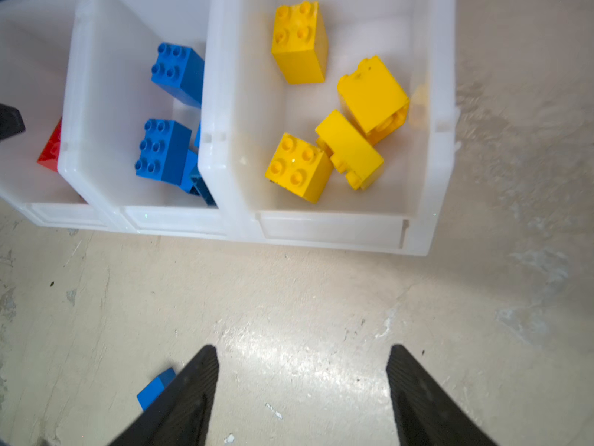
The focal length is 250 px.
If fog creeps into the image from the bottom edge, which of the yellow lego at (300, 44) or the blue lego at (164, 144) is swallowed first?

the blue lego

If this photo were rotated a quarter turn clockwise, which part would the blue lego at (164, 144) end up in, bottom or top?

top

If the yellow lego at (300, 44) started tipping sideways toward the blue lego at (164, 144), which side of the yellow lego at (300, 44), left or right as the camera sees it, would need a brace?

left

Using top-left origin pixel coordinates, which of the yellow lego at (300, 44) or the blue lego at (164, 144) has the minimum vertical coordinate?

the yellow lego

